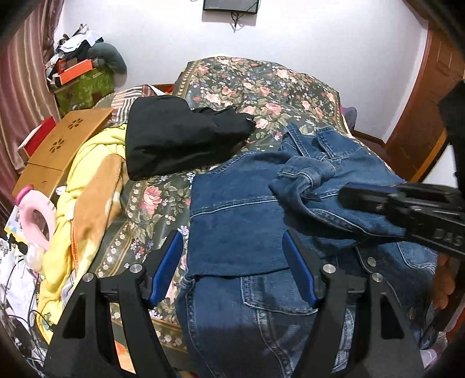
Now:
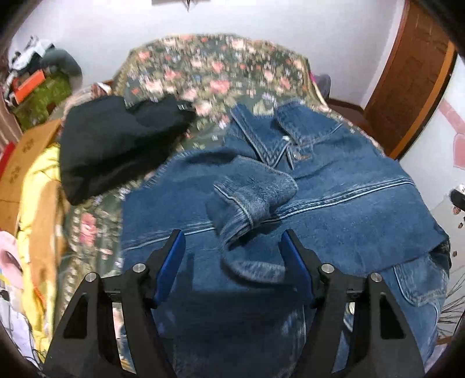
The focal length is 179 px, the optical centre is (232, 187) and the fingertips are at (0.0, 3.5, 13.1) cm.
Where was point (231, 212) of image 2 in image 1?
[298, 181]
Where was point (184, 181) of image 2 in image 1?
[250, 171]
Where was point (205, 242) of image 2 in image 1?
[271, 208]
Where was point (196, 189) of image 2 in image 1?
[261, 177]
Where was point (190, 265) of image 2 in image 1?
[260, 220]
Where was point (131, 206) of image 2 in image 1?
[200, 185]
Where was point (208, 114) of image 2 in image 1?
[265, 128]
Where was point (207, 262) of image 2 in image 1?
[275, 218]
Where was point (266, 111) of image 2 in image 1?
[308, 133]
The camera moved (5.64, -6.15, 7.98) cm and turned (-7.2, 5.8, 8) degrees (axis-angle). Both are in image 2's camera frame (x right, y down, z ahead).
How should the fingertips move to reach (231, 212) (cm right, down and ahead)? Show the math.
Match in image 1: (298, 181)
Lens distortion: small
Corrected for the turn = (298, 181) rotated by (7.2, -5.8, -8) degrees = (276, 151)
Disparity in y = 151 − 212 = -61 px
Pixels from centre = 151 − 187 = -36 px
Depth = (focal length × move down − pixels from centre × move ahead) ÷ disparity = (179 × (-6.15) − (-36) × 7.98) ÷ (-61) = (-1100.85 − (-287.28)) ÷ (-61) = -813.57 ÷ (-61) = 13.3 cm
Right of the camera = (x − centre x) × depth ÷ focal length = (231 − 232) × 13.3 ÷ 179 = -0.1 cm
Down from the camera = (y − centre y) × depth ÷ focal length = (212 − 187) × 13.3 ÷ 179 = 1.9 cm
Offset = (right, down, depth) − fingertips = (-0.1, 1.9, 13.3) − (0.0, 3.5, 13.1) = (-0.1, -1.6, 0.2) cm
Would the fingertips close on that exact spot? maybe
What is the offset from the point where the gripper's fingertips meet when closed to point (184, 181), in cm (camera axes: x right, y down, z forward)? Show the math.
Match in image 1: (250, 171)
Lens distortion: small
Corrected for the turn = (250, 171) rotated by (7.2, -5.8, -8) degrees = (228, 147)
Disparity in x = 228 − 184 = 44 px
Pixels from centre = 228 − 232 = -4 px
Depth = (focal length × move right − pixels from centre × move ahead) ÷ disparity = (179 × 5.64 − (-4) × 7.98) ÷ 44 = (1009.56 − (-31.92)) ÷ 44 = 1041.48 ÷ 44 = 23.7 cm
Right of the camera ≈ -6.6 cm
Down from the camera ≈ -0.9 cm
Offset = (right, down, depth) − fingertips = (-6.6, -0.9, 23.7) − (0.0, 3.5, 13.1) = (-6.6, -4.4, 10.6) cm
Would the fingertips close on that exact spot? no
